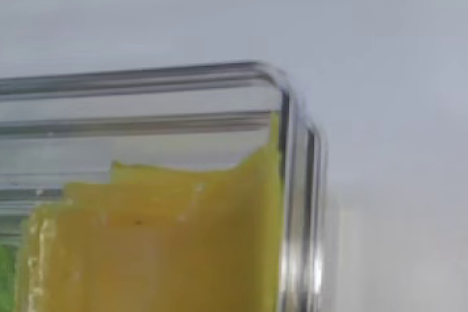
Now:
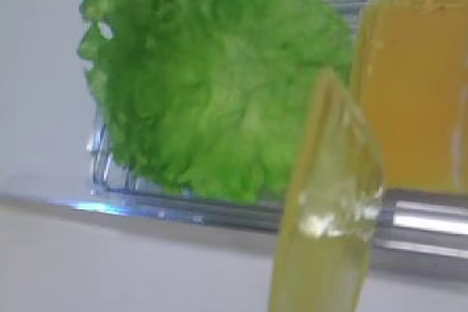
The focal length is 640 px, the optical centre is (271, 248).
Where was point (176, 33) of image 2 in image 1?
out of view
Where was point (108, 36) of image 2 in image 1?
out of view
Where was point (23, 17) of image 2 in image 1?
out of view
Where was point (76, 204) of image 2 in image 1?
out of view
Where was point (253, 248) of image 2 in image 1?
out of view
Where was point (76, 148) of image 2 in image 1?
out of view
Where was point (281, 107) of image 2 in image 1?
out of view
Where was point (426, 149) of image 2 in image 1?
out of view
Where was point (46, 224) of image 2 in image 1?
out of view
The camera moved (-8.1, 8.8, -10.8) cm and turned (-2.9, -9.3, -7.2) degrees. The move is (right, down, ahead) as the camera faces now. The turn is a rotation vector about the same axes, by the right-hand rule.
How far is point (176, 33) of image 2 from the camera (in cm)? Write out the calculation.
In image 1: out of view, so can't triangulate
Depth by eye ~ 31.7 cm
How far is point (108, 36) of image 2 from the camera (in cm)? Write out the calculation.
In image 1: out of view, so can't triangulate
Depth by eye ~ 29.6 cm
